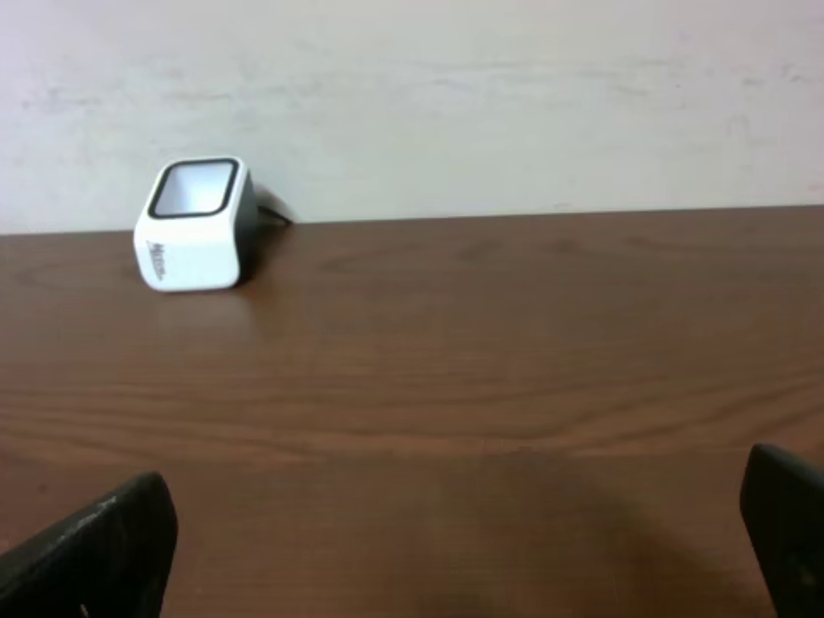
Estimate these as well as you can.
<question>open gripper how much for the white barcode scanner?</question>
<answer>It measures about 10.2 cm.</answer>
